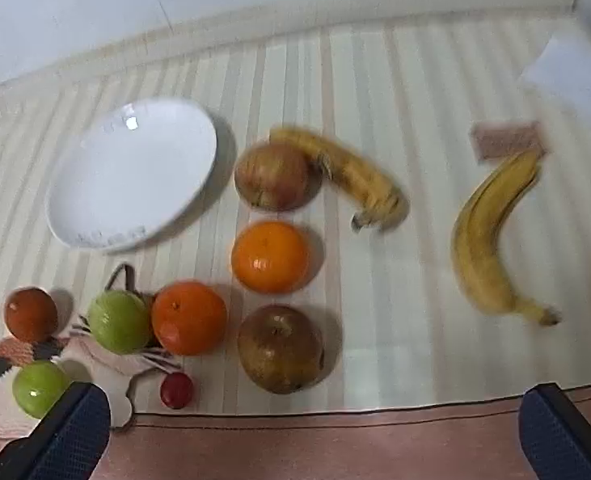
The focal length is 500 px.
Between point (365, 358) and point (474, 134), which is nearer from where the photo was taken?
point (365, 358)

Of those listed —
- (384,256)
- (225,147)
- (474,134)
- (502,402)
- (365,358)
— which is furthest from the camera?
(225,147)

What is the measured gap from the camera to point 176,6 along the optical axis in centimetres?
59.0

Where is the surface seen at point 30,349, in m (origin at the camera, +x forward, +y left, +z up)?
(0.449, 0.270, -0.110)

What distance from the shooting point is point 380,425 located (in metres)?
0.341

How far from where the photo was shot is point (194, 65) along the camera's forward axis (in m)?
0.635

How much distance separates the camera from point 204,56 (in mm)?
640

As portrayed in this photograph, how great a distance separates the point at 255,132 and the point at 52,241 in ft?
0.856

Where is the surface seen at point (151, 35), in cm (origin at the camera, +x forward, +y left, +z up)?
(62.3, 19.8, 27.8)

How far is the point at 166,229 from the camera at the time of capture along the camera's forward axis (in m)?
0.487

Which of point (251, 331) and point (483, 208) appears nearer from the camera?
point (251, 331)

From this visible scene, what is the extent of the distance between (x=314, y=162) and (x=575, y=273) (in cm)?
25.2

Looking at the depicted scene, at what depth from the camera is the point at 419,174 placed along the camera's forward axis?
0.455 metres

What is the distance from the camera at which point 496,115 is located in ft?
1.559

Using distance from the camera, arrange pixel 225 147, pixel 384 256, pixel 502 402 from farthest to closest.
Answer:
pixel 225 147 → pixel 384 256 → pixel 502 402

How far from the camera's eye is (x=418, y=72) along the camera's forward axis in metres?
0.533

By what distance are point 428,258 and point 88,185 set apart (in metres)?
0.381

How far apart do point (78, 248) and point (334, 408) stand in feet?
0.949

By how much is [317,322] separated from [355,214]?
94 mm

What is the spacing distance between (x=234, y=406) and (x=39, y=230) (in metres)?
0.333

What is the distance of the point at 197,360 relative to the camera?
40.4 centimetres

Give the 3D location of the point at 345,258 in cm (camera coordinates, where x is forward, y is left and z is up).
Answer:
(42.5, -4.3, -1.6)

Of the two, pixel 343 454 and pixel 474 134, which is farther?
pixel 474 134
